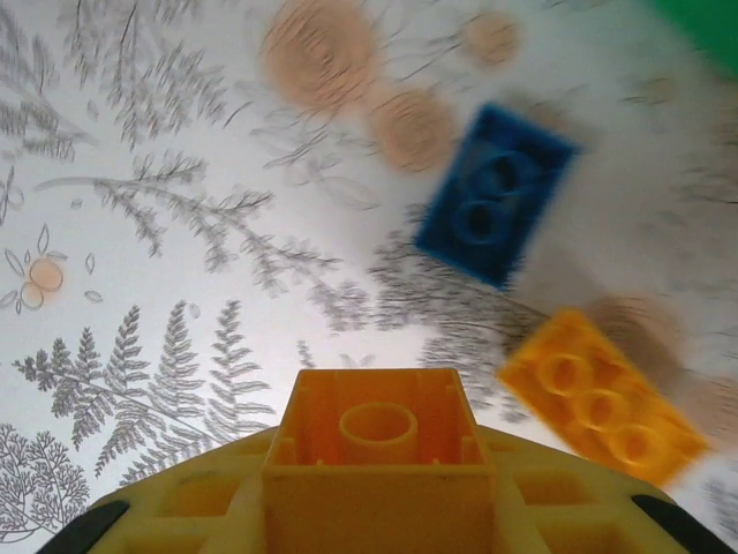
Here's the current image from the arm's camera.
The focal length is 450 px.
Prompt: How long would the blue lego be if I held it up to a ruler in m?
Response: 0.047

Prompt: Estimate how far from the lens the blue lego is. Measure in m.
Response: 0.134

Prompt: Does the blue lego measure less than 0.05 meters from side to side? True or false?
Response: True.

